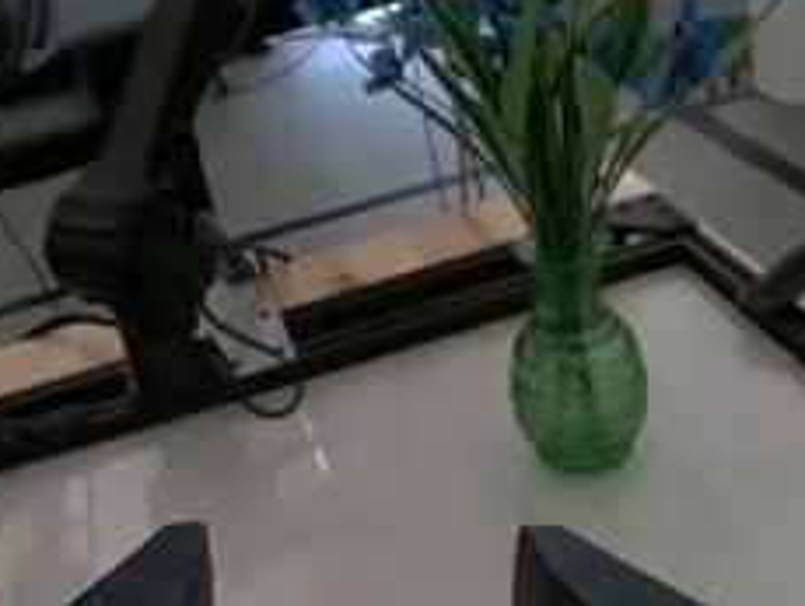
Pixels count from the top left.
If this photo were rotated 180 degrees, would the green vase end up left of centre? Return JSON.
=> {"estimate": "yes"}
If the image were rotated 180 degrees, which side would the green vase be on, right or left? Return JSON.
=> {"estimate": "left"}
